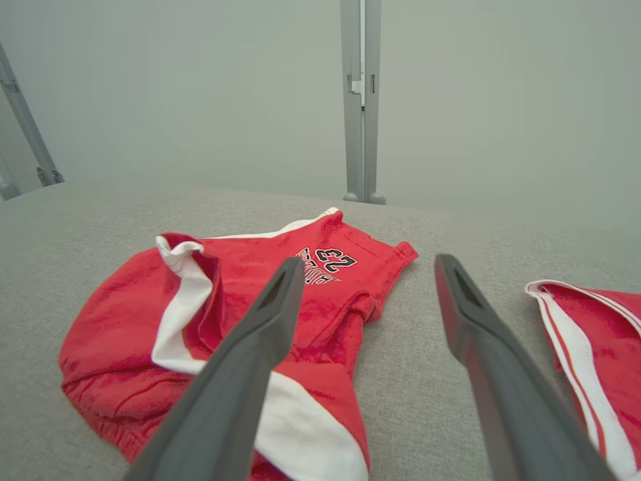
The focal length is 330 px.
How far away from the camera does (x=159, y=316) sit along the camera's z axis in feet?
0.79

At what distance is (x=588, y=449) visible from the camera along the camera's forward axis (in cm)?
4.9

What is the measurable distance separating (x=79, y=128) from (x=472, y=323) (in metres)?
1.23

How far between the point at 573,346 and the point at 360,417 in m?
0.16

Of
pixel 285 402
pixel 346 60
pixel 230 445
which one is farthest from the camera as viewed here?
pixel 346 60

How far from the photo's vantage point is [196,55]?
76.7 cm

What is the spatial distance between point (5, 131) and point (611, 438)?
1432 millimetres

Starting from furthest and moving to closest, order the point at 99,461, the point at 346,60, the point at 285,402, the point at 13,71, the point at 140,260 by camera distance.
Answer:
the point at 13,71, the point at 346,60, the point at 140,260, the point at 99,461, the point at 285,402

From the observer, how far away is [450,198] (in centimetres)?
74.2

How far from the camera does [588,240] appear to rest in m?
0.36

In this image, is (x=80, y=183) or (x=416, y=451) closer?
(x=416, y=451)

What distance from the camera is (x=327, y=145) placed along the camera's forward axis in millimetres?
772

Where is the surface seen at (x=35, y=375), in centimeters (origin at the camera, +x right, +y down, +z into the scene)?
(-21.0, 10.0, 25.6)

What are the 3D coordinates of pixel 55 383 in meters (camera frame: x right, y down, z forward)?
(-0.190, 0.103, 0.250)

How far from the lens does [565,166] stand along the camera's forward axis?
618 mm

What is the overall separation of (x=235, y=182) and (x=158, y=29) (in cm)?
38.0

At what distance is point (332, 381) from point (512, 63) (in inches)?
25.96

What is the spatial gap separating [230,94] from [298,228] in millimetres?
557

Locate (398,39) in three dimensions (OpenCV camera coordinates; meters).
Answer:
(0.148, -0.388, 0.619)

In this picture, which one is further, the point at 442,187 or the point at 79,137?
the point at 79,137

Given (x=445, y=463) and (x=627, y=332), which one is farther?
(x=627, y=332)

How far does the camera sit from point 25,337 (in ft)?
0.95

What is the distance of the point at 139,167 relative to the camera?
1.00 m
